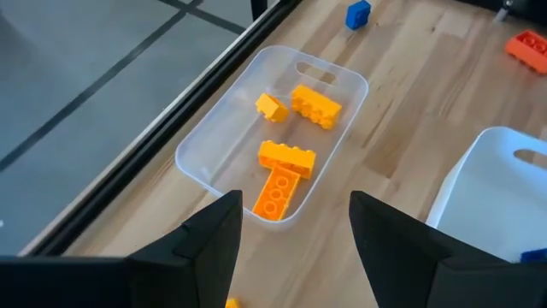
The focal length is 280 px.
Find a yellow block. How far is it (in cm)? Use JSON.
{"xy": [270, 107], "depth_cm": 35.9}
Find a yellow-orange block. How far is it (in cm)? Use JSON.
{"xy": [279, 187], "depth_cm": 31.4}
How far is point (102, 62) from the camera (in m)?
1.734
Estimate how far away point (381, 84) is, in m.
0.405
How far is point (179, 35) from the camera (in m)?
1.802
